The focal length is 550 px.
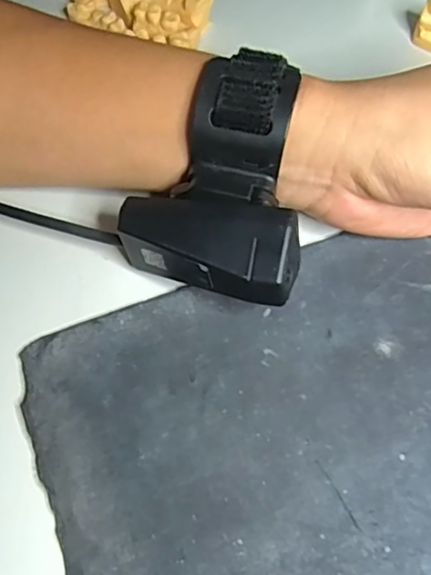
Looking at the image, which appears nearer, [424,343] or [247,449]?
[247,449]

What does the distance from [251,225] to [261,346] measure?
0.054 metres

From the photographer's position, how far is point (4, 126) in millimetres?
211

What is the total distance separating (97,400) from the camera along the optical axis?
215 millimetres

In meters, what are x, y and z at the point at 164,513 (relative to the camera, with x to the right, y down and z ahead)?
(-0.019, 0.081, 0.200)

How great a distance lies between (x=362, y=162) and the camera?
0.203 meters

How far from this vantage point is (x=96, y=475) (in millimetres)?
204

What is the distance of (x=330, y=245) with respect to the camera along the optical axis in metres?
0.250

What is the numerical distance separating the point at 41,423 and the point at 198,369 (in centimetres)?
6.4

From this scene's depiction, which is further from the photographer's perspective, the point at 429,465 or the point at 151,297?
the point at 151,297

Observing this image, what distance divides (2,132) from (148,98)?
59mm

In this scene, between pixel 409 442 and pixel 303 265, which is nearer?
pixel 409 442

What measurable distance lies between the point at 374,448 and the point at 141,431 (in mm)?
89

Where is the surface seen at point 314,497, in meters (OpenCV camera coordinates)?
(0.036, 0.077, 0.206)

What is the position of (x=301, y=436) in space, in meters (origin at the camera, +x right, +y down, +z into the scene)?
(0.032, 0.057, 0.214)

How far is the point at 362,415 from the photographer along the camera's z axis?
0.219 metres

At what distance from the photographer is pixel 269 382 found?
8.77 inches

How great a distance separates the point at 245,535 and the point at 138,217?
125mm

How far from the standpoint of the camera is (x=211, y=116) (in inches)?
8.00

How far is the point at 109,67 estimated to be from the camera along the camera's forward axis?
21.4 cm

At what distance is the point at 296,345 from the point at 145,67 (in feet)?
0.414
